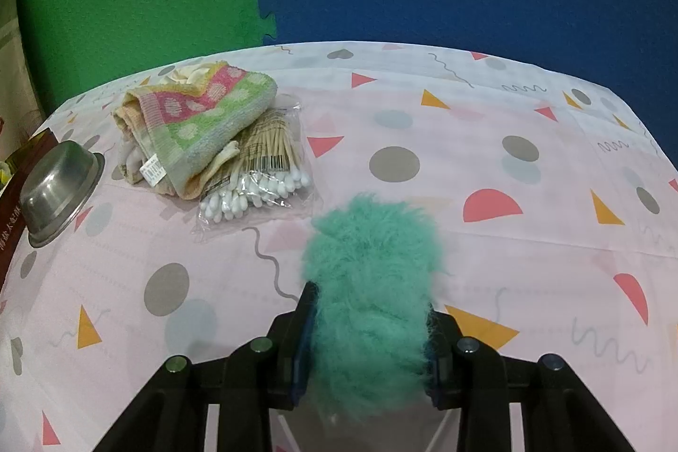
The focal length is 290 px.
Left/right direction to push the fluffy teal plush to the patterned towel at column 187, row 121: left.
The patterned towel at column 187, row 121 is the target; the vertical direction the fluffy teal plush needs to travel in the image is up.
